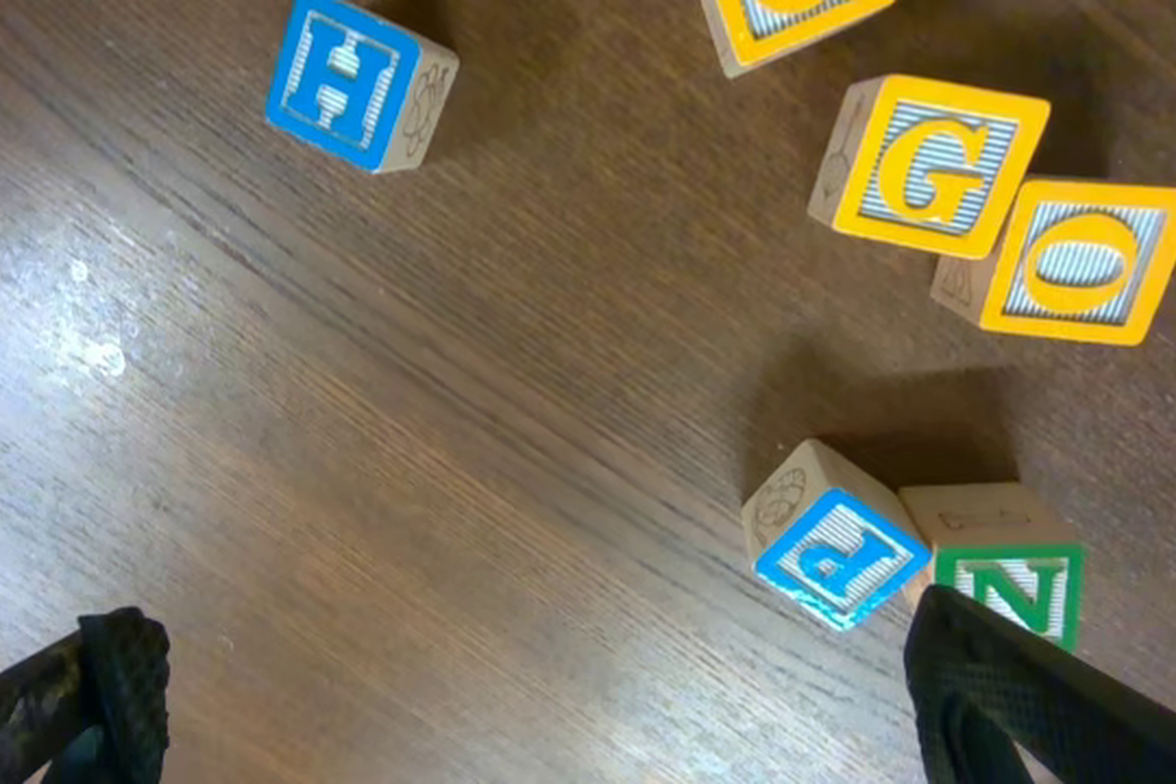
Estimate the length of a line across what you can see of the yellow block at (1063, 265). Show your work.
Real span ≈ 3.1 cm
Endpoints: (1057, 338), (1072, 182)
Span in pixels = √((1072 − 1057)² + (338 − 182)²) = 157 px
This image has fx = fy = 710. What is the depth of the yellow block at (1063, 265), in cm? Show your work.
Distance from the camera = focal length × real span / span in pixels = 710 × 3.1 / 157 = 14.0 cm
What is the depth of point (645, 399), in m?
0.199
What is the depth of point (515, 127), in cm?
18.3
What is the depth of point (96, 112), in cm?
20.5
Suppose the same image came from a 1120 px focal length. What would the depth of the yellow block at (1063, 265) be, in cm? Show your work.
Distance from the camera = focal length × real span / span in pixels = 1120 × 3.1 / 157 = 22.1 cm
